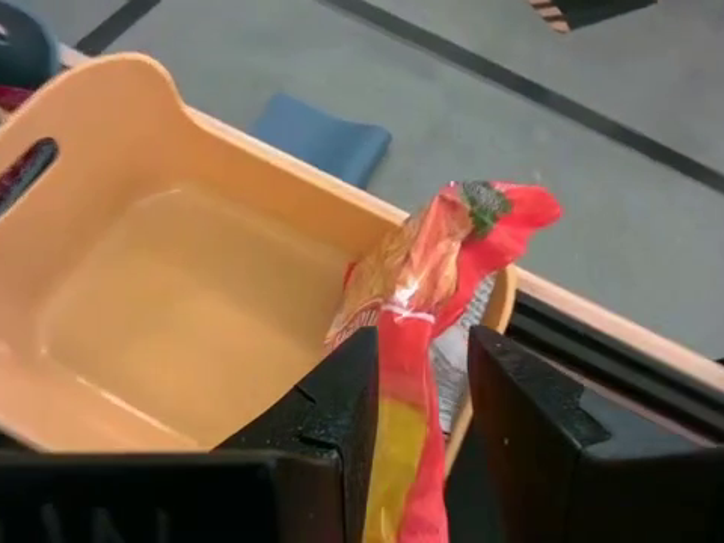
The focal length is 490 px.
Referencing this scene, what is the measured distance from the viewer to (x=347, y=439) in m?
0.065

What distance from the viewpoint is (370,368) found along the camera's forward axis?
0.084 metres

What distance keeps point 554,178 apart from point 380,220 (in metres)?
1.228

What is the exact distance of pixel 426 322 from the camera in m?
0.129

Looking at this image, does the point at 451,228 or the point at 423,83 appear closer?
the point at 451,228

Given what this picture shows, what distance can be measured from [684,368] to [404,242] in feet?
0.617

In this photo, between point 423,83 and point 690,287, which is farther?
point 423,83

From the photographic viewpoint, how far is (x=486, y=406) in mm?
91

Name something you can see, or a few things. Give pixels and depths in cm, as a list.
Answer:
- orange noodle packet [414, 326]: 12.8 cm

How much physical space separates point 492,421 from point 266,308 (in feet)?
0.581

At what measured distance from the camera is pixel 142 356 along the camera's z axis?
23.6 cm

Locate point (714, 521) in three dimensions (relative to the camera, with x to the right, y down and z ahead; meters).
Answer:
(0.028, 0.020, 0.037)

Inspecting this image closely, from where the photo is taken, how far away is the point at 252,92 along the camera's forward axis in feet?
4.417

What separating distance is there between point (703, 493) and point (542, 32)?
5.815ft

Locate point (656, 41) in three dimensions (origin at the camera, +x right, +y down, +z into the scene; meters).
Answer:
(0.978, -0.763, 1.560)

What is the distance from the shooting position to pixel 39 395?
19.1 cm

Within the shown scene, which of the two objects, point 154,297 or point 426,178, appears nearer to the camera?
point 154,297

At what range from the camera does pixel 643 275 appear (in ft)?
4.003
